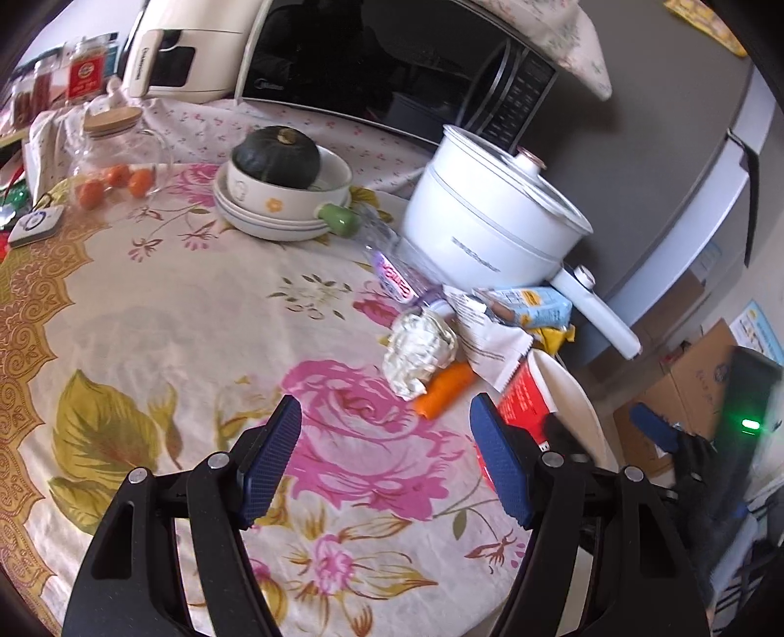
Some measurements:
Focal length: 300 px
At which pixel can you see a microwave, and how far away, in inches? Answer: <392, 64>, 12.1 in
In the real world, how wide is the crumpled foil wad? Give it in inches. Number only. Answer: 2.9
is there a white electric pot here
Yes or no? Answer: yes
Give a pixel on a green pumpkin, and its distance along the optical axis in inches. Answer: <284, 182>, 11.0 in
